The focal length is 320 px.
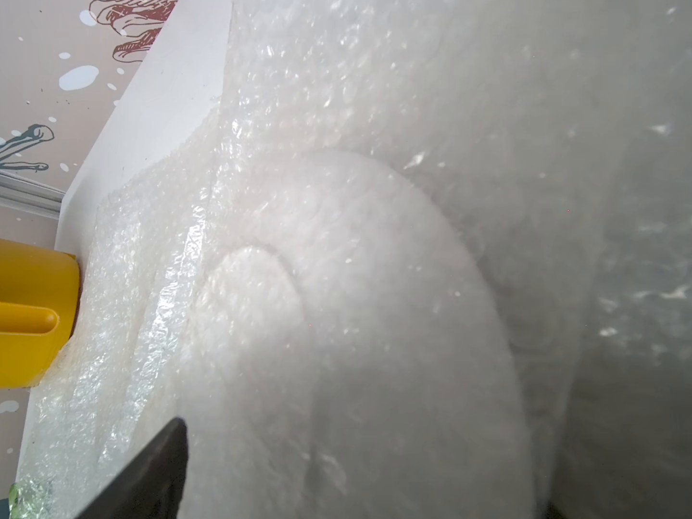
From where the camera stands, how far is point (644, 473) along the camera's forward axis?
0.249ft

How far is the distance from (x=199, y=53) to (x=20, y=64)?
0.34m

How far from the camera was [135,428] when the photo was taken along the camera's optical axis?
8.22 inches

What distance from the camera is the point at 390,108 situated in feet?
0.40

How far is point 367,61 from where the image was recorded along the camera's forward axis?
130 mm

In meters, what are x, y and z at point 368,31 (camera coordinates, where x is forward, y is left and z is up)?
(0.133, -0.009, 0.089)

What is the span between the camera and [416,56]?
0.12 metres

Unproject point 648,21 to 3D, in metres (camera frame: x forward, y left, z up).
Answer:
(0.088, -0.075, 0.056)

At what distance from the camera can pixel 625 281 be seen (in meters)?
0.08

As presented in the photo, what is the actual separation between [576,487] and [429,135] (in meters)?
0.10

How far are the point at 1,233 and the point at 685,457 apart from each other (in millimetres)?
804

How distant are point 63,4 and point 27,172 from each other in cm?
32.0

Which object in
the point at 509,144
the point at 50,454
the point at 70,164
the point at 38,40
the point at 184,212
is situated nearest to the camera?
the point at 509,144

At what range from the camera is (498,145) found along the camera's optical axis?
0.10m

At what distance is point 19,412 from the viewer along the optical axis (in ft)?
1.48

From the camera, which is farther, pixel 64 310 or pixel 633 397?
pixel 64 310

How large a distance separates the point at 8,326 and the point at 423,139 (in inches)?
15.22

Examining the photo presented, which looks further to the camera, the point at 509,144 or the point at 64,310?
the point at 64,310

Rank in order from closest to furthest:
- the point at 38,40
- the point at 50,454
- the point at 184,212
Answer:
the point at 184,212, the point at 50,454, the point at 38,40

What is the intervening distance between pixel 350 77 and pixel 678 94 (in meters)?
0.10

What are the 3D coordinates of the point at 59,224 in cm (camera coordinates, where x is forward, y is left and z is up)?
(51.9, 50.4, 5.7)

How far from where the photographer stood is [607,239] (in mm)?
85

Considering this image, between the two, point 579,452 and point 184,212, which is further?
point 184,212
